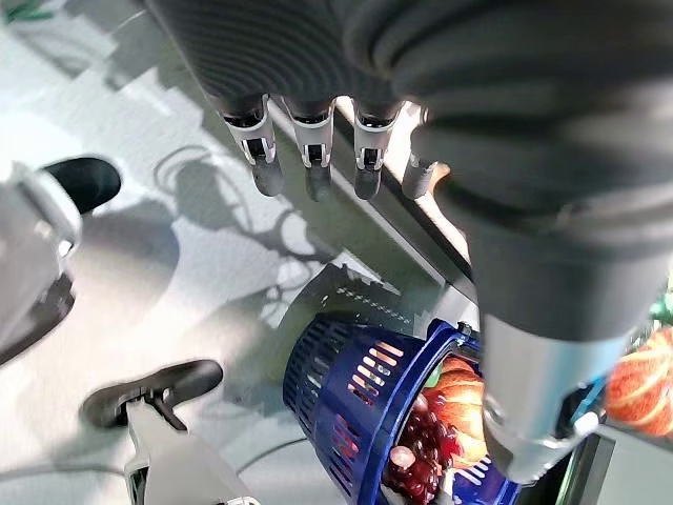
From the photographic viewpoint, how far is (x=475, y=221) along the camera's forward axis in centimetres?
6.5

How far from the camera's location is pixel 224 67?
7.7 centimetres

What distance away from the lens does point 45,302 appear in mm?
194

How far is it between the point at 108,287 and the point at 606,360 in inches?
25.12

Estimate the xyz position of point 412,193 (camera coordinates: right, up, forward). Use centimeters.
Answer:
(3.4, 3.9, 16.2)

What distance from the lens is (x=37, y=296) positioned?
185 millimetres

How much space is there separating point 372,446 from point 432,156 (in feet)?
1.406

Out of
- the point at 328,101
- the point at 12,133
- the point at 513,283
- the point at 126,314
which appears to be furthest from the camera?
the point at 126,314

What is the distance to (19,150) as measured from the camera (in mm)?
455

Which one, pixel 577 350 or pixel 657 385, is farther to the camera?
pixel 657 385

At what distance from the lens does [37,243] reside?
0.179 metres

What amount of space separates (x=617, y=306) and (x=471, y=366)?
0.625 m

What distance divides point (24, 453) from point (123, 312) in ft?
0.850

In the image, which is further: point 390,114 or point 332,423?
point 332,423

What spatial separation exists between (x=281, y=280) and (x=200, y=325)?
177 millimetres

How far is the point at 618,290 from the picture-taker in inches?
2.46

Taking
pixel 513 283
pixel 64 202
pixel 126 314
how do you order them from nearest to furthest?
pixel 513 283 < pixel 64 202 < pixel 126 314

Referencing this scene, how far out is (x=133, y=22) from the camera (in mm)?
490

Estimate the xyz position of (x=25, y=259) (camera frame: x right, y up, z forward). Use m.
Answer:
(-0.167, 0.007, 0.173)

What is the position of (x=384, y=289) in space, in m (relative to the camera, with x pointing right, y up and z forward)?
(0.109, -0.046, 0.866)

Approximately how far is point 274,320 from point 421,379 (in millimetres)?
381

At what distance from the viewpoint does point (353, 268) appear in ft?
2.603

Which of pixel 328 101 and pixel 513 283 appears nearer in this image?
pixel 513 283
